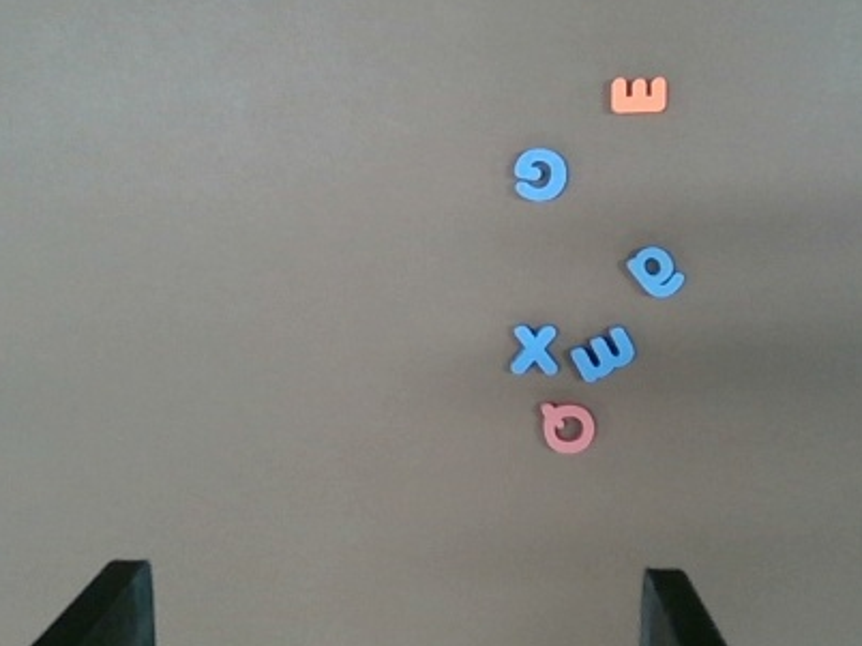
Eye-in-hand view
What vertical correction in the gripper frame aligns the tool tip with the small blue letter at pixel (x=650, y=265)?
up by 49 millimeters
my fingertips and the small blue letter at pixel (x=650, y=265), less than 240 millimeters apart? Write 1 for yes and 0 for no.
0
